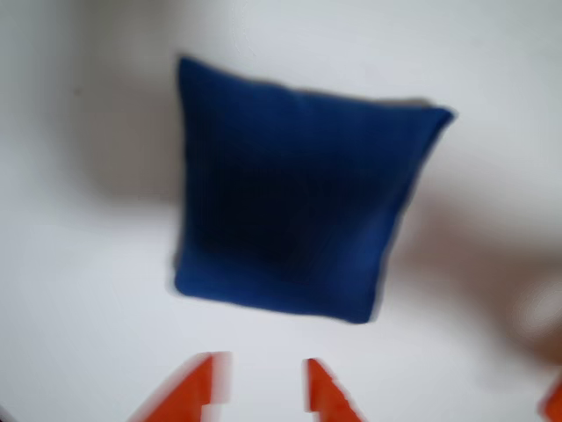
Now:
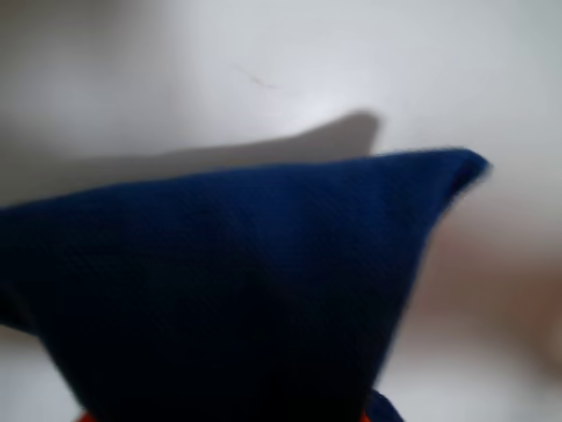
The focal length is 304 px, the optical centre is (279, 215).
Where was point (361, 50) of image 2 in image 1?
[444, 97]
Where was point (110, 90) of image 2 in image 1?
[321, 92]
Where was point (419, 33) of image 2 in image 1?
[478, 95]
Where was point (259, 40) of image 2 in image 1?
[394, 83]
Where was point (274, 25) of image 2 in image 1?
[403, 78]
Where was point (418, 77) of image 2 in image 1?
[474, 118]
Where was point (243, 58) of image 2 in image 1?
[384, 90]
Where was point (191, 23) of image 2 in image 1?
[366, 70]
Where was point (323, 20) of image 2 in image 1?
[428, 79]
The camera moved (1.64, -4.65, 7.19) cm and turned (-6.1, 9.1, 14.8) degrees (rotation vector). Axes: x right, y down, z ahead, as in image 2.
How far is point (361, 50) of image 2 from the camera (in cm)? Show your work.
In image 1: (444, 97)
Lens distortion: small
With the camera's turn undone = (444, 97) rotated by (6.1, -9.1, -14.8) degrees = (355, 35)
Shift in y = 35 - 50 = -15 px
Pixels from centre = 35 - 215 = -180 px
Depth = (focal length × move down - pixels from centre × move ahead) / shift = (304 × (-4.65) - (-180) × 7.19) / (-15) = (-1413.6 - (-1294.2)) / (-15) = -119.4 / (-15) = 8.0 cm
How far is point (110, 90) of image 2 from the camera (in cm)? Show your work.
In image 1: (321, 92)
Lens distortion: small
With the camera's turn undone = (321, 92) rotated by (6.1, -9.1, -14.8) degrees = (235, 52)
Shift in x = 235 - 110 = 125 px
Pixels from centre = 235 - 279 = -44 px
Depth = (focal length × move right - pixels from centre × move ahead) / shift = (304 × 1.64 - (-44) × 7.19) / 125 = (498.56 - (-316.36)) / 125 = 814.92 / 125 = 6.5 cm
